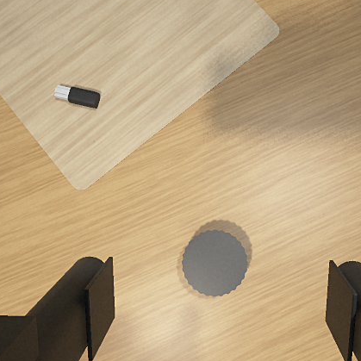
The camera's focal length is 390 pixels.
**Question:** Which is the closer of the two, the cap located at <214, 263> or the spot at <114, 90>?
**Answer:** cap located at <214, 263>

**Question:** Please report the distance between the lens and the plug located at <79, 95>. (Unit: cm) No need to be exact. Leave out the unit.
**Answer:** 41

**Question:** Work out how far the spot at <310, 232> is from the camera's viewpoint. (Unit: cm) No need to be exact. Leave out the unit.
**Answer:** 38

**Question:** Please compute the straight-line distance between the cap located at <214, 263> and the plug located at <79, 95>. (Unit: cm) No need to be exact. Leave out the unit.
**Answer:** 22

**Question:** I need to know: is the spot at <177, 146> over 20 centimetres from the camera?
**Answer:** Yes.

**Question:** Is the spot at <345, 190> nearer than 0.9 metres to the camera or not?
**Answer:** Yes.

